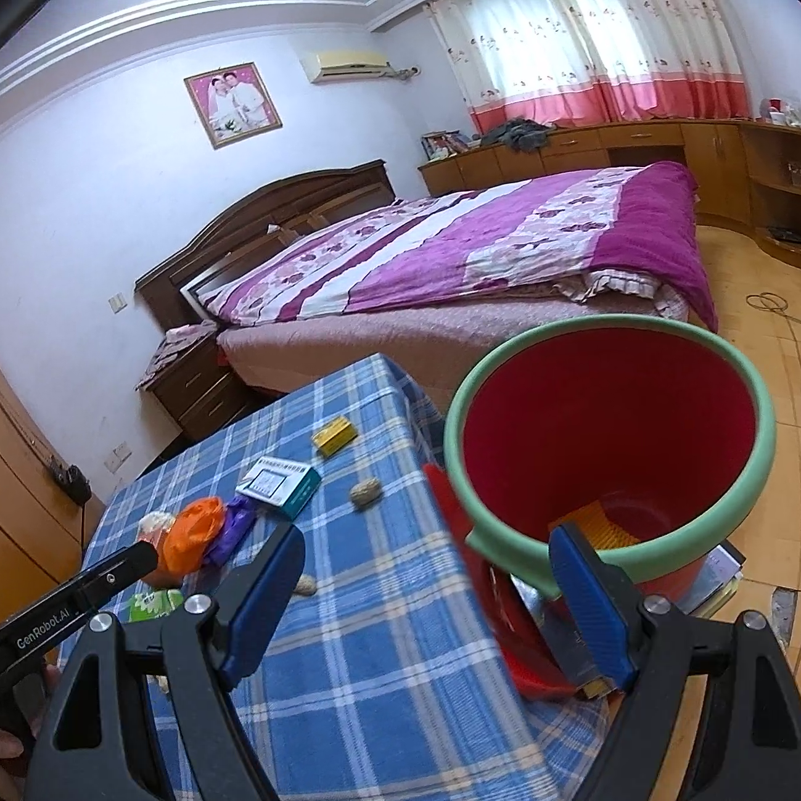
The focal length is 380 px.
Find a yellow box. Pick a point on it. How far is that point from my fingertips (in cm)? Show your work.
Where the fingertips would meet: at (428, 532), depth ≈ 12.9 cm
Yellow box: at (339, 431), depth ≈ 36.7 cm
Ahead = object depth − fingertip depth = 36.7 − 12.9 = 23.8 cm
Right of the fingertips ≈ -8.6 cm
Down from the fingertips ≈ -3.3 cm
Total distance = √(ahead² + right² + down²) = √(23.8² + (-8.6)² + (-3.3)²) = 25.5 cm
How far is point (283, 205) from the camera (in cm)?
203.6
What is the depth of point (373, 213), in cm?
227.3
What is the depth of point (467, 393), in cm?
30.7
